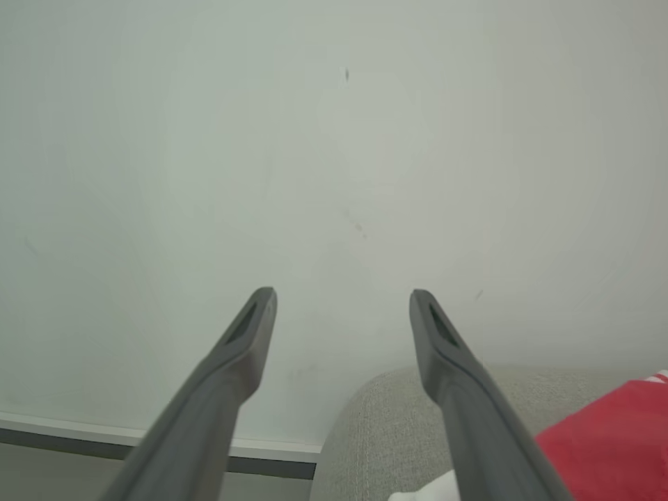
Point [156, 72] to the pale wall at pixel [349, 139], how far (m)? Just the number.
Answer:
0.215
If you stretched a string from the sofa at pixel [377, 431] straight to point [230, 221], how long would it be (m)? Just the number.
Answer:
0.290
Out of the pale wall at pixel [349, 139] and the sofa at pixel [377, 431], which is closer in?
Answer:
sofa
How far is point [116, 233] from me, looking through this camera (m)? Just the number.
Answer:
0.431
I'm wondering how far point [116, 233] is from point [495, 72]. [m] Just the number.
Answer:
0.472
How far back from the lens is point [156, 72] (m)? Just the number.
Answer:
0.373
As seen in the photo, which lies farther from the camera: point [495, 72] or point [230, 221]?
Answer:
point [230, 221]
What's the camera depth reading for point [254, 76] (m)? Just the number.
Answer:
0.368
